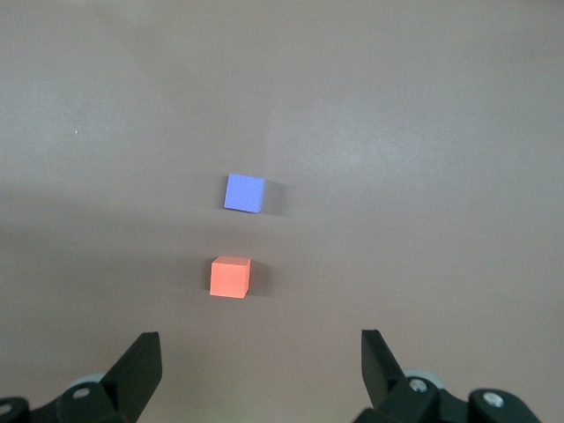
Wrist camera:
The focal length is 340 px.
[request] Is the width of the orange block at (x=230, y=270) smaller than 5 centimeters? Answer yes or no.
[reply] No.
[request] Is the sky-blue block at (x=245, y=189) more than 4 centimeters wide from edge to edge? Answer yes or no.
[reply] Yes.
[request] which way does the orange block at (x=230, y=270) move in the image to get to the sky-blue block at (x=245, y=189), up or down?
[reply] Up.
